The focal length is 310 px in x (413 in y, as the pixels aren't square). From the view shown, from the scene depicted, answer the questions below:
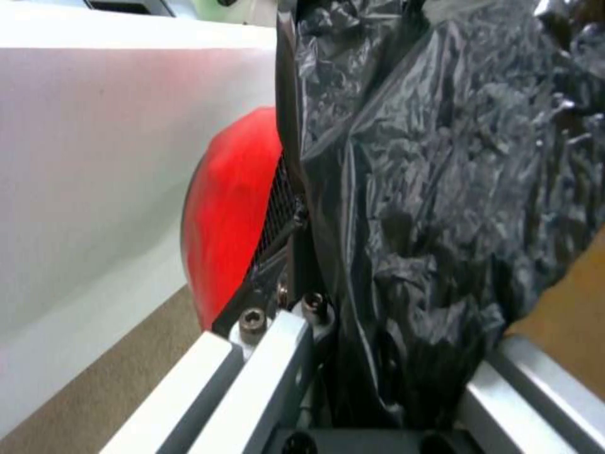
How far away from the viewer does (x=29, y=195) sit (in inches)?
7.79

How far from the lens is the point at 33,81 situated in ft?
0.523

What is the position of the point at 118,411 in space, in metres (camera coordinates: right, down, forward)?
(-0.295, 0.227, 0.494)

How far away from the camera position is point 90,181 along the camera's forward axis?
0.766 feet

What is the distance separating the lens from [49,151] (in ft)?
0.621

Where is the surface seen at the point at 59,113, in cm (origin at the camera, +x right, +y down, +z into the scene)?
(-14.3, -4.9, 18.1)

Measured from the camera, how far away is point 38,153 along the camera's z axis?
184 millimetres

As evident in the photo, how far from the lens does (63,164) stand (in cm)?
20.4

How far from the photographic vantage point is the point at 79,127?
197mm

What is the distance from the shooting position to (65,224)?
0.240 m

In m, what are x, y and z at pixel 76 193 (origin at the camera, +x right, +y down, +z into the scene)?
(-0.168, -0.017, 0.229)

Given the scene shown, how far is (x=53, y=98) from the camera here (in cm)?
17.2
